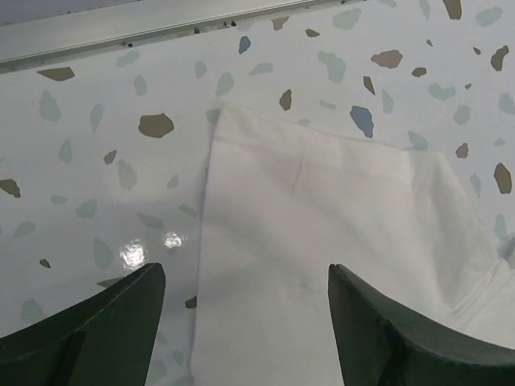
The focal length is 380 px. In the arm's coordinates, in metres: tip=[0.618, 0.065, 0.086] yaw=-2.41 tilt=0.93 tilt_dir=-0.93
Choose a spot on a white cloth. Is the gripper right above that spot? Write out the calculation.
White cloth: pixel (303, 200)
Going straight down, the gripper lands at: (234, 261)
Error right in the picture ≈ 0.040 m
Error up in the picture ≈ 0.035 m
Picture right, in the arm's axes = (cos(yaw), sin(yaw)) = (cos(-2.41), sin(-2.41)) = (-0.744, -0.668)
Picture up, in the arm's axes = (-sin(yaw), cos(yaw)) = (0.668, -0.744)
Move = error right · picture right + error up · picture up = 0.040 · (-0.744, -0.668) + 0.035 · (0.668, -0.744) = (-0.006, -0.053) m
Target = tip + move = (0.618, 0.065) + (-0.006, -0.053) = (0.612, 0.012) m
Distance to move = √((-0.006)² + (-0.053)²) = 0.053 m
Lined up (within 0.02 m)? 0.053 ≥ 0.02, so no
